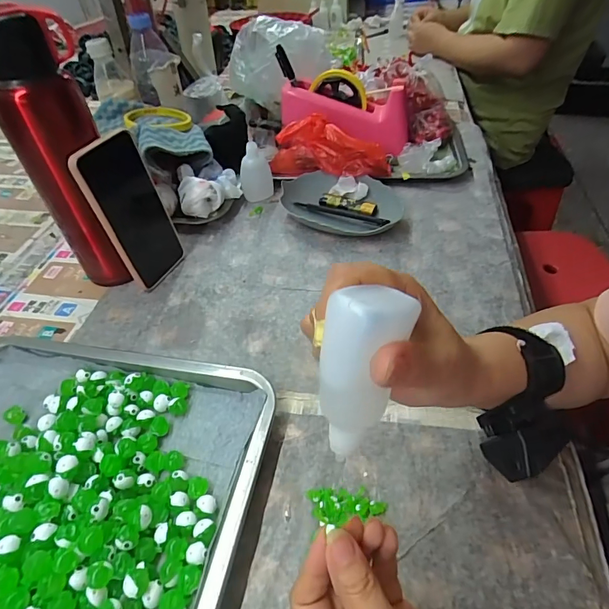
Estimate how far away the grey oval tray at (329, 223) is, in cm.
55.5
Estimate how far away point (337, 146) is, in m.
0.561
